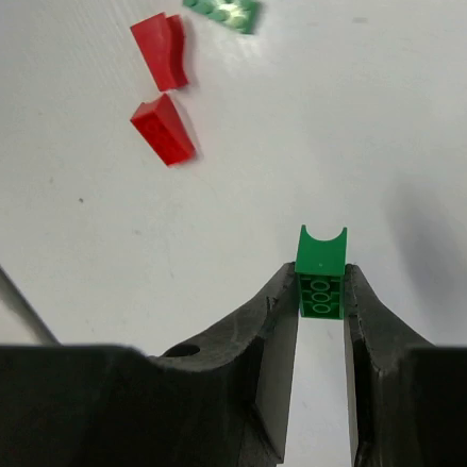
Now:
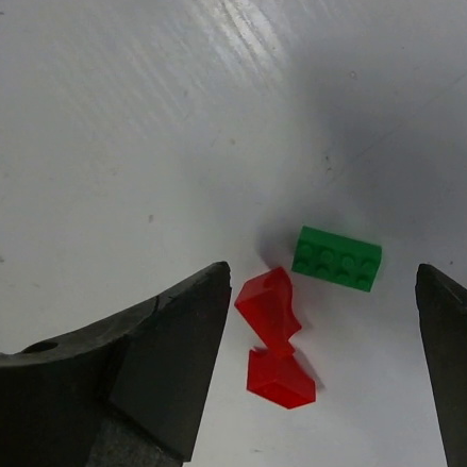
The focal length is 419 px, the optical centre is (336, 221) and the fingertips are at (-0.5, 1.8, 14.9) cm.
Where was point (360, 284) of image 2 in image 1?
[236, 24]
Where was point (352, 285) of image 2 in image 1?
[229, 26]
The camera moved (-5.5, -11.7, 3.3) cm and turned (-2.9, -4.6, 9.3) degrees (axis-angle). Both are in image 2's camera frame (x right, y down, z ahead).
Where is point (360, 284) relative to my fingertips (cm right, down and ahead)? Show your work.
Same point in image 1: (236, 24)
Lens distortion: small
Without the rotation = (236, 24) rotated by (2.9, 4.6, -9.3) degrees = (237, 18)
Parallax in y = 18 − 284 = -266 px
Pixels from centre = 18 − 221 = -203 px
Depth = (focal length × move down − pixels from centre × move ahead) / parallax = (419 × (-11.7) − (-203) × 3.3) / (-266) = (-4902.3 − (-669.9)) / (-266) = -4232.4 / (-266) = 15.9 cm
Right of the camera = (x − centre x) × depth / focal length = (360 − 336) × 15.9 / 419 = 0.9 cm
Down from the camera = (y − centre y) × depth / focal length = (284 − 221) × 15.9 / 419 = 2.4 cm
Offset = (right, down, depth) − fingertips = (0.9, 2.4, 15.9) − (-0.5, 1.8, 14.9) = (1.4, 0.6, 1.0) cm
Is that point where the fingertips would close? maybe
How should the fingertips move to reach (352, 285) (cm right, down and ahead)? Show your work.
Same point in image 1: (229, 26)
Lens distortion: small
Without the rotation = (229, 26) rotated by (2.9, 4.6, -9.3) degrees = (230, 21)
Parallax in y = 21 − 285 = -264 px
Pixels from centre = 21 − 221 = -200 px
Depth = (focal length × move down − pixels from centre × move ahead) / parallax = (419 × (-11.7) − (-200) × 3.3) / (-264) = (-4902.3 − (-660)) / (-264) = -4242.3 / (-264) = 16.1 cm
Right of the camera = (x − centre x) × depth / focal length = (352 − 336) × 16.1 / 419 = 0.6 cm
Down from the camera = (y − centre y) × depth / focal length = (285 − 221) × 16.1 / 419 = 2.5 cm
Offset = (right, down, depth) − fingertips = (0.6, 2.5, 16.1) − (-0.5, 1.8, 14.9) = (1.1, 0.7, 1.2) cm
Is that point where the fingertips would close? maybe
